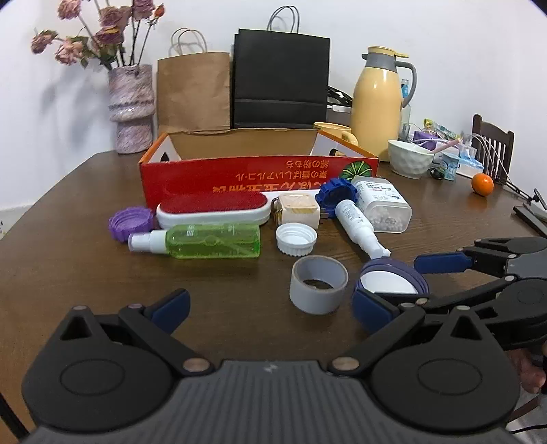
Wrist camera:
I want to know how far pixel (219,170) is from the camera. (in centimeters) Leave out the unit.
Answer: 30
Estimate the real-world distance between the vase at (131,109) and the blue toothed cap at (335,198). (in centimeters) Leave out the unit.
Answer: 55
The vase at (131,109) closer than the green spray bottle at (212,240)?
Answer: No
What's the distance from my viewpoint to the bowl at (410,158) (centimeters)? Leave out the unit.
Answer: 48
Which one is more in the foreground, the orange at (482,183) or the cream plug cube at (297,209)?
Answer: cream plug cube
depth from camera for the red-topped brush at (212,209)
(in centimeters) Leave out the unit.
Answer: 27
